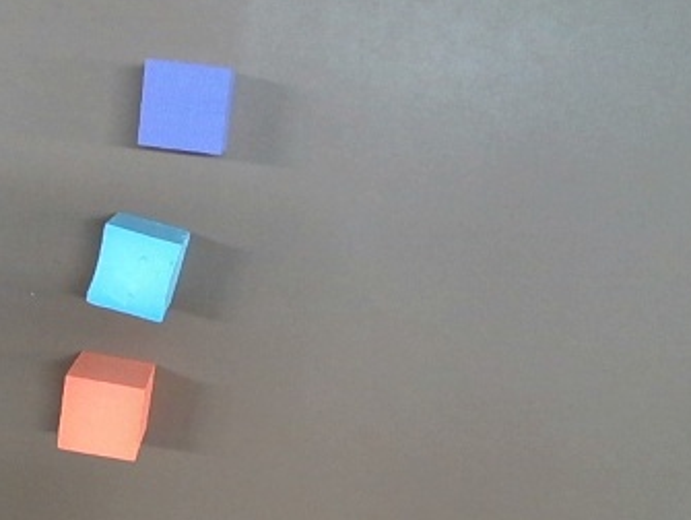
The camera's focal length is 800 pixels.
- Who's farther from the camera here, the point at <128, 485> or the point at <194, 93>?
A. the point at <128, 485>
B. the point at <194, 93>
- A
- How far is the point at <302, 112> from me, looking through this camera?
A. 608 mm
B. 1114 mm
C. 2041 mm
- A
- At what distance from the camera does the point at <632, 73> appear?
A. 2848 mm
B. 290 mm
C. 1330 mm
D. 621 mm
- D
